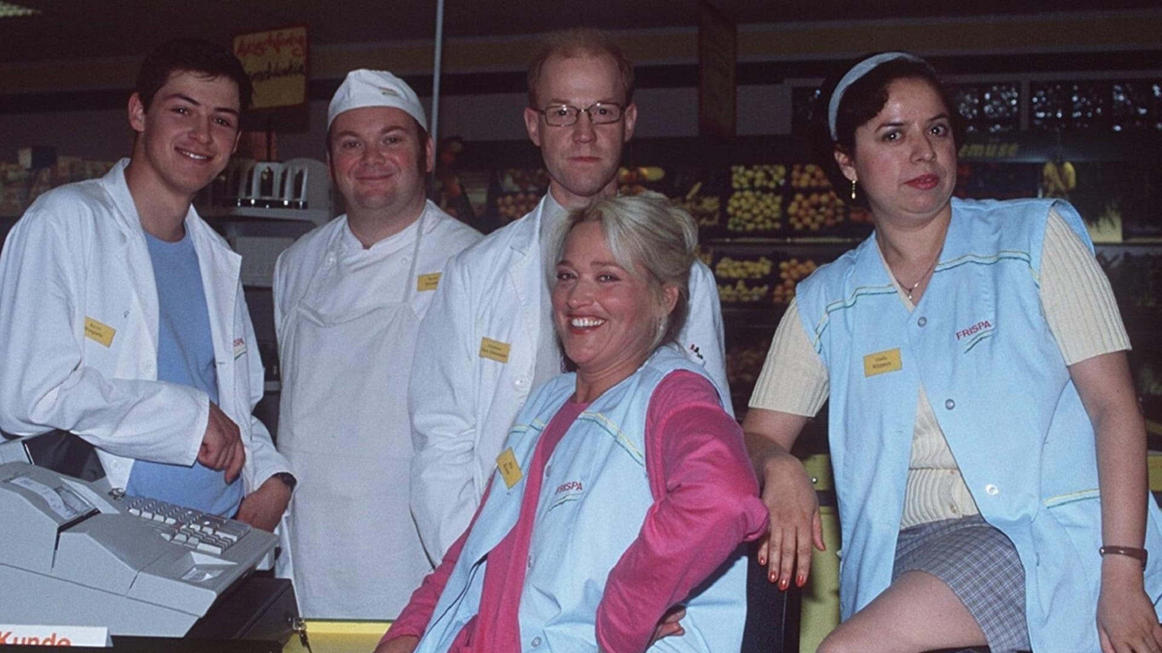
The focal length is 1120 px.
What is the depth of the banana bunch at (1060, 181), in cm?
629.3
